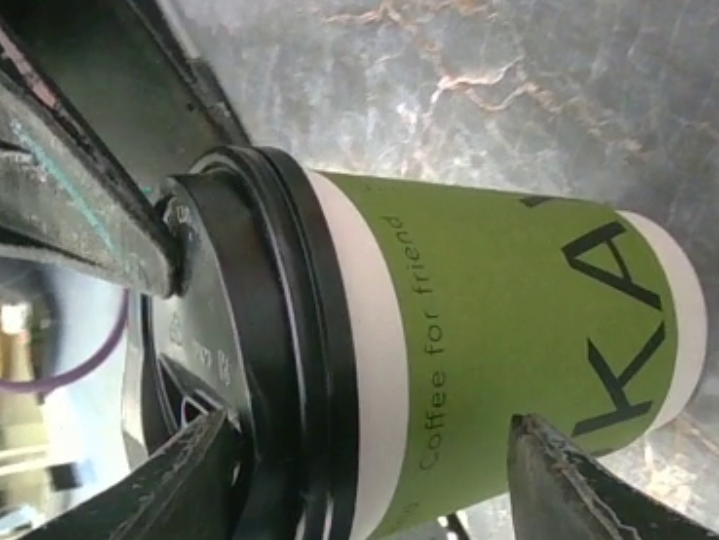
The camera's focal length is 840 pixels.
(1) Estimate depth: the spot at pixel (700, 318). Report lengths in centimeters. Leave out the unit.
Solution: 19.3
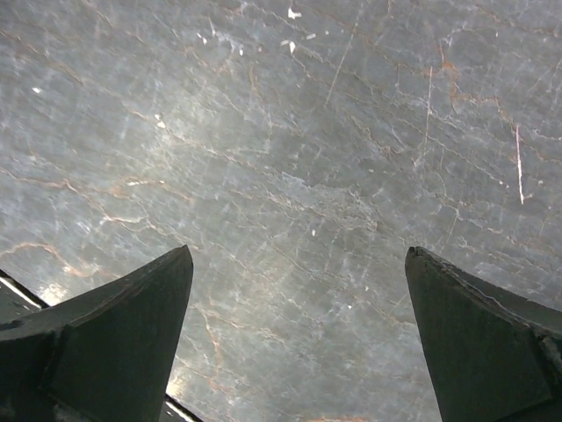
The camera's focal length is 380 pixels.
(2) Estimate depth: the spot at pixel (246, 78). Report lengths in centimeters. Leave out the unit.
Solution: 32.0
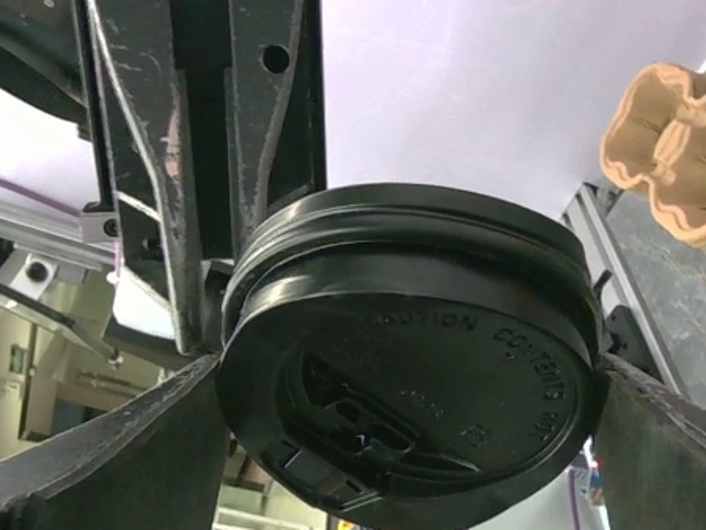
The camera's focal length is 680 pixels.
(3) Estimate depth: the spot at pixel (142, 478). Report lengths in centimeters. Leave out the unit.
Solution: 9.6
